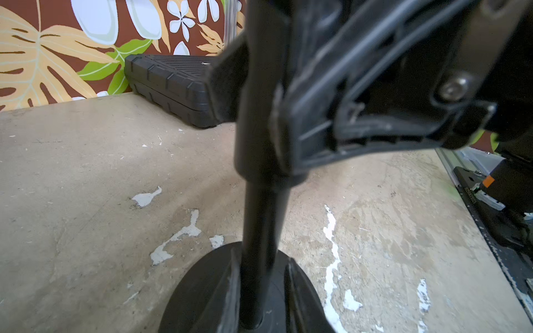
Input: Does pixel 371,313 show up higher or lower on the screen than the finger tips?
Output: In the photo, pixel 371,313 appears lower than the finger tips.
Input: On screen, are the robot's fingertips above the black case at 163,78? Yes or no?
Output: No.
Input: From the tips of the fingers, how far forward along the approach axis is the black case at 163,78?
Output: 318 mm from the fingertips.
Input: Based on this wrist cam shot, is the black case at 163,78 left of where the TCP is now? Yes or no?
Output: Yes.
